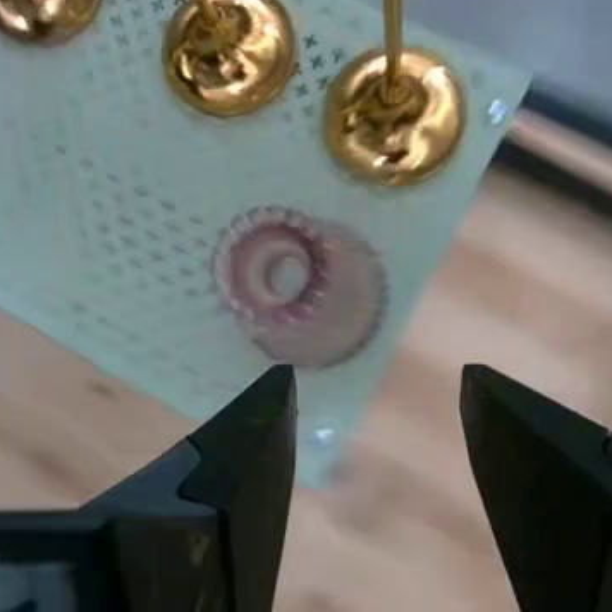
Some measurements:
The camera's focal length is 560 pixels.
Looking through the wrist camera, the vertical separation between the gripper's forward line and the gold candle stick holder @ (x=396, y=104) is 2.0 in up.
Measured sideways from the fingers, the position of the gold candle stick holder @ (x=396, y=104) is 0.6 in right.
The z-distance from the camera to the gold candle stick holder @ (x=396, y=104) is 9.7 in.
